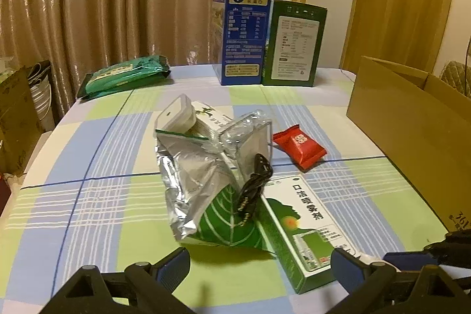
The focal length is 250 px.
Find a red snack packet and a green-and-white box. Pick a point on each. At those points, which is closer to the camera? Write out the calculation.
Red snack packet: pixel (293, 140), depth ≈ 31.3 cm
Green-and-white box: pixel (304, 234), depth ≈ 19.7 cm
Depths: 19.7 < 31.3
Answer: green-and-white box
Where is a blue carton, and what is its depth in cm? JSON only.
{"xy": [242, 4], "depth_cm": 36.4}
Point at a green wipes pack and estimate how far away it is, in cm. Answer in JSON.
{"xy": [145, 71], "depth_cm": 43.3}
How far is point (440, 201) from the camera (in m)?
0.257
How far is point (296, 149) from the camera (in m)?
0.309
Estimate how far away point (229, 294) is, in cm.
18.2
